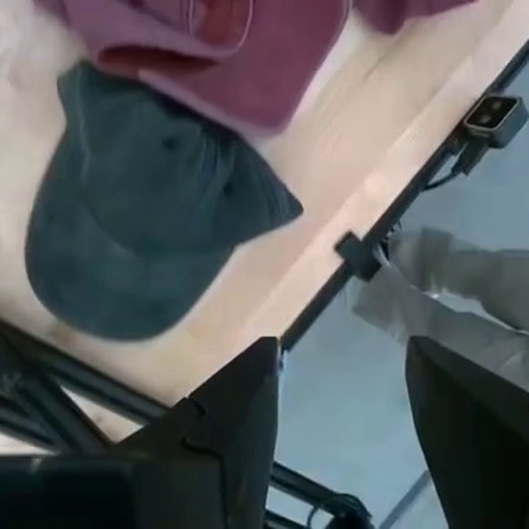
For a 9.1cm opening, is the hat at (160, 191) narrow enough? nope
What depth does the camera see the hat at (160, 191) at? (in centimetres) 32.5
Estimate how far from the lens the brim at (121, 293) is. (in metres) 0.349
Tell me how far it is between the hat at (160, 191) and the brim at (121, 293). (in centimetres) 8.3
